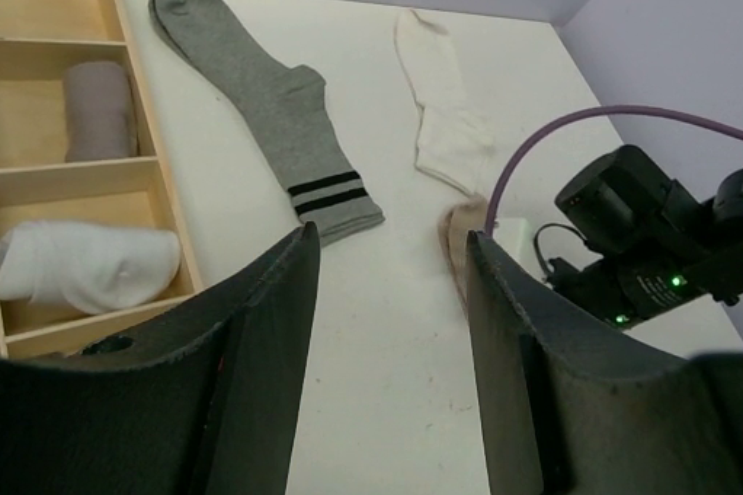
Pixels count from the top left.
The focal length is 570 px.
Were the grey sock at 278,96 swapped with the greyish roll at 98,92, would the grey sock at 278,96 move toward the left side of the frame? Yes
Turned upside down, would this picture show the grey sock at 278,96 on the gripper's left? No
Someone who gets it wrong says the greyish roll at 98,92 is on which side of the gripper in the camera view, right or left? Right
